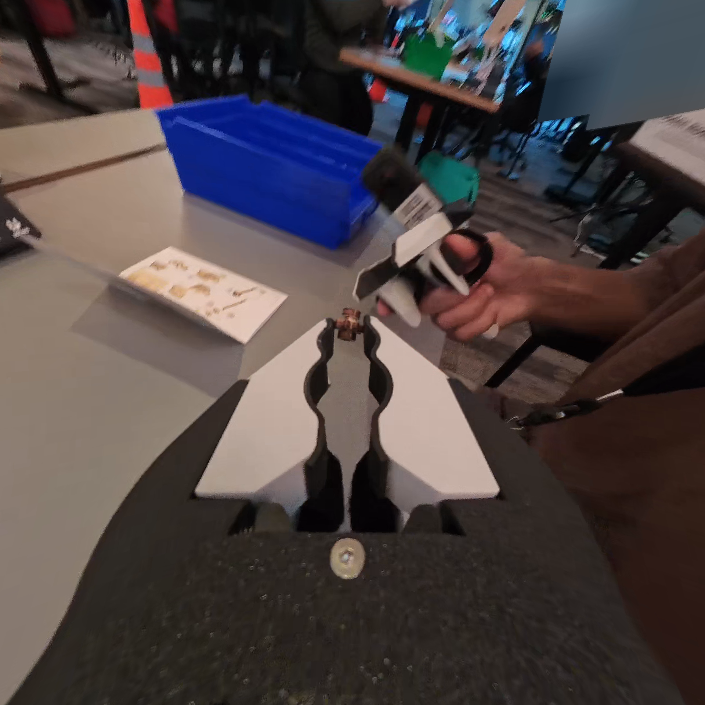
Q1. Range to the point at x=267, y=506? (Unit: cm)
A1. I'd estimate 6 cm.

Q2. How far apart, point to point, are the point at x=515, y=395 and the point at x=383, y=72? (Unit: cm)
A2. ~152 cm

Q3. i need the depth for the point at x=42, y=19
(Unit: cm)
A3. The depth is 290 cm.

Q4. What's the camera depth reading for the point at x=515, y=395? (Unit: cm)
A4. About 124 cm.

